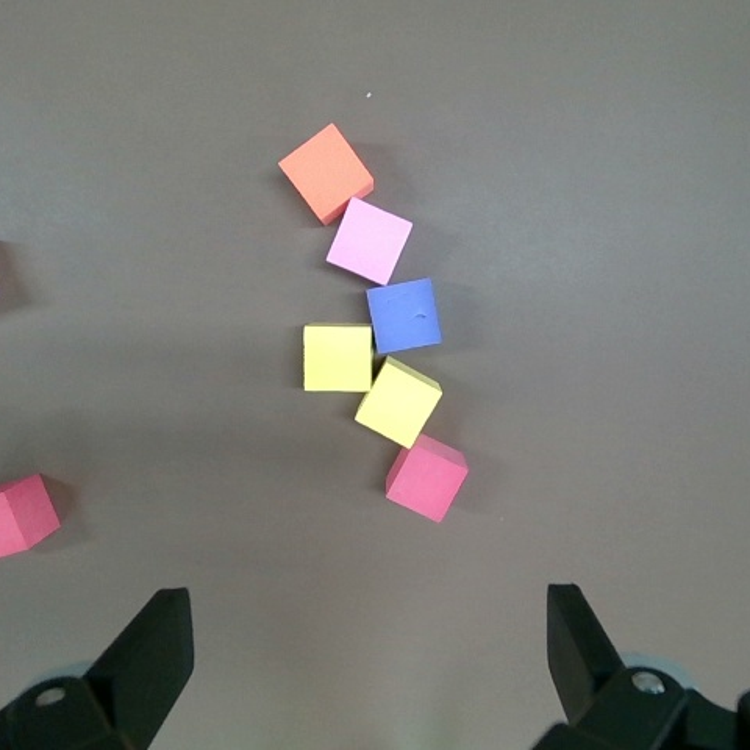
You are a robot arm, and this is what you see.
- If the photo is revealed on screen with an upward wipe, which of the orange block seen at (x=324, y=167) or the yellow cube seen at (x=400, y=399) shows up first?
- the yellow cube
- Holding the orange block seen at (x=324, y=167) still, which way must the gripper be shifted, right or left as the camera sees it, to end up at the orange block seen at (x=324, y=167)?
- left
